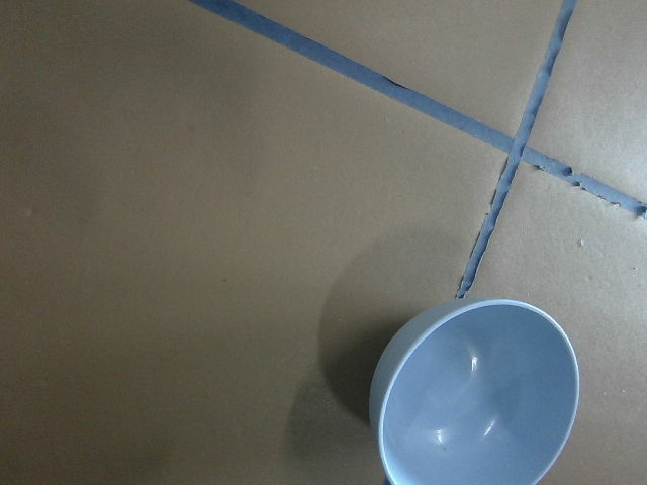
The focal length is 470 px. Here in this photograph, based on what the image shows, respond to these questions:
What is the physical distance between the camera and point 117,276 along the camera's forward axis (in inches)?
10.09

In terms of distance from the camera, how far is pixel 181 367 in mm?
274

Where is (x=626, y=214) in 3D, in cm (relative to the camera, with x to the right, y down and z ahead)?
(22.9, -2.3, 35.5)

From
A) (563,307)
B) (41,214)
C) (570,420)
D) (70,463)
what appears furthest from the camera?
(563,307)

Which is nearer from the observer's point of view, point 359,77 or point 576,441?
point 359,77

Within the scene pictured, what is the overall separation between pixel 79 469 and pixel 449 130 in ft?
0.982

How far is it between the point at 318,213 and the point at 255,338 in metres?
0.085

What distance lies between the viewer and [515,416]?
0.312 m

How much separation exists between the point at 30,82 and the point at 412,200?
8.67 inches

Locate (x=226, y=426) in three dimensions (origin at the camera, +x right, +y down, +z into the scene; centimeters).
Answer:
(-5.9, 11.1, 28.7)

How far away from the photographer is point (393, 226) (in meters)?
0.301

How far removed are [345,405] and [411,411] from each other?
0.147 feet

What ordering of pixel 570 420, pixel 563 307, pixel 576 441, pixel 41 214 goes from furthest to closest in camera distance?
pixel 576 441 > pixel 563 307 > pixel 570 420 > pixel 41 214

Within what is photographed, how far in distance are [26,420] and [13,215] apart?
0.112 meters

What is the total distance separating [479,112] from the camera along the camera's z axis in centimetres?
30.6

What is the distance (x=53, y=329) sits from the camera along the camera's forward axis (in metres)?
0.251

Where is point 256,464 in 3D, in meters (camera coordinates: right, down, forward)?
(-0.043, 0.138, 0.296)

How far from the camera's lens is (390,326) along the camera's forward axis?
310 millimetres

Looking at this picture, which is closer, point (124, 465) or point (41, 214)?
point (41, 214)

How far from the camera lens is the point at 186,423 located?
0.279 m

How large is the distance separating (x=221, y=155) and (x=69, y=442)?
18.2 cm

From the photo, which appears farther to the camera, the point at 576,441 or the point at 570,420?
the point at 576,441

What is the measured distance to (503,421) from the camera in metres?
0.314
